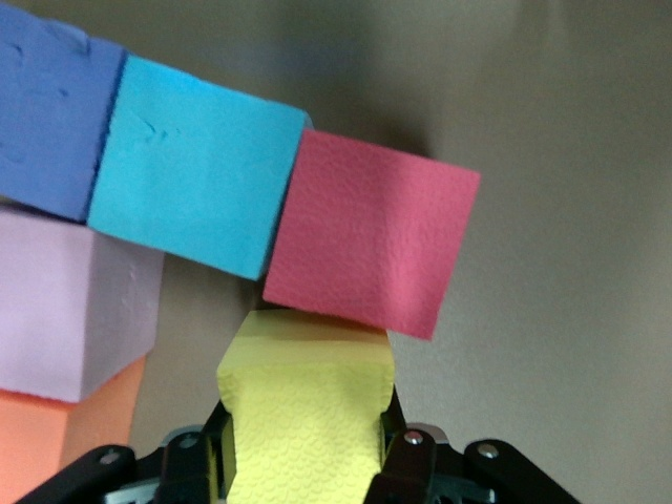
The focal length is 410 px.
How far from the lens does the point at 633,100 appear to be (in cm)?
18.8

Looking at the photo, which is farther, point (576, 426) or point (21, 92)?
point (576, 426)

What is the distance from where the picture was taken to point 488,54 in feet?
0.61

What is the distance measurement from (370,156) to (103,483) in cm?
11.6

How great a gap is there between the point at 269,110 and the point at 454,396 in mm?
161

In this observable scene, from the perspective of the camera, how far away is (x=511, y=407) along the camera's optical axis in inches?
8.09

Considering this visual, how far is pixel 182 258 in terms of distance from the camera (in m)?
0.20

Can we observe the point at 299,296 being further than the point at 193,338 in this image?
No

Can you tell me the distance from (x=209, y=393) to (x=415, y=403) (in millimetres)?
104

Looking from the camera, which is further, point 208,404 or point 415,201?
point 208,404

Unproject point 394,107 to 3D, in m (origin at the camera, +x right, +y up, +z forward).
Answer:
(0.026, 0.068, 0.188)

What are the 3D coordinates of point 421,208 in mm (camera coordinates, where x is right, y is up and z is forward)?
(27, 15, 134)

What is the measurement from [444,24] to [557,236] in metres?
0.11

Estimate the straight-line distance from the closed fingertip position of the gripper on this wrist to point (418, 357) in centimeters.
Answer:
6.4

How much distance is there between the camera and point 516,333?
0.20m

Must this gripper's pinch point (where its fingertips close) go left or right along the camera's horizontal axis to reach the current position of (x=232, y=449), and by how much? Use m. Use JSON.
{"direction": "left", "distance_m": 0.023}

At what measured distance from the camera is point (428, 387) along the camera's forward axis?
204 millimetres

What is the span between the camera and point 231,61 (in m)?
0.19

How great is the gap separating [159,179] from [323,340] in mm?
78

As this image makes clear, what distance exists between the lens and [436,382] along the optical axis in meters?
0.20

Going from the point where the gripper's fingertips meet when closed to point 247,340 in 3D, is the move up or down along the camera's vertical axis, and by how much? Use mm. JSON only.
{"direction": "up", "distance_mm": 29}

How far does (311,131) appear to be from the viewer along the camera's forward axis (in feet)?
0.43

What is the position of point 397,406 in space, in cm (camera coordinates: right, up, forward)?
(2.0, -5.1, 13.6)

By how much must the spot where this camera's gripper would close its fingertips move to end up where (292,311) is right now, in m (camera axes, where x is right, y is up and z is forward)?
(-0.009, 0.035, 0.010)

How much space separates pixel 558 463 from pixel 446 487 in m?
0.14
